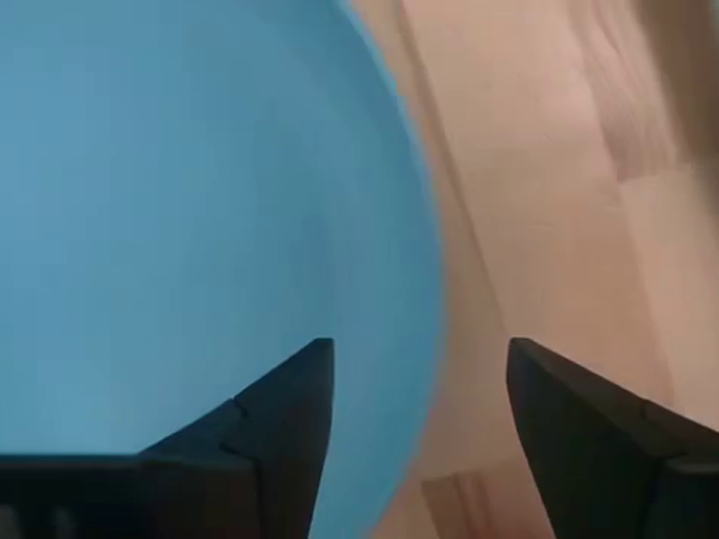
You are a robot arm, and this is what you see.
Along the camera's viewing axis, point (x=599, y=57) is 137mm out.
Point (x=430, y=153) sits 152mm from the camera.
In camera coordinates, point (x=577, y=74) has a depth of 139mm.
The vector from point (x=354, y=153) to point (x=599, y=57) has a length of 77mm.
